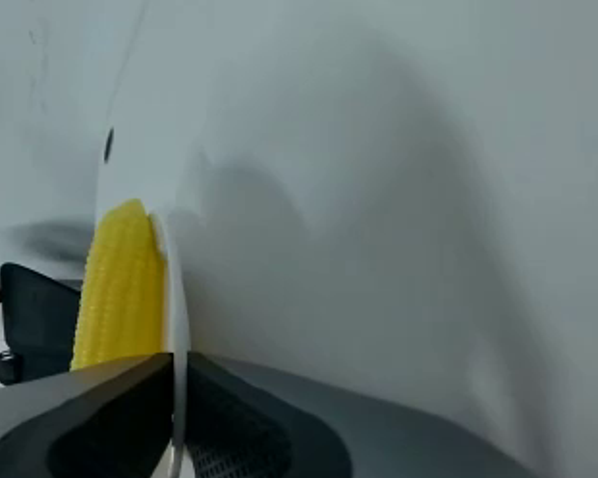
range to point (292, 89) (m):
0.113
depth gap point (56, 261) vs point (58, 197) (m):
0.274
point (6, 128) camera depth (m):
0.371
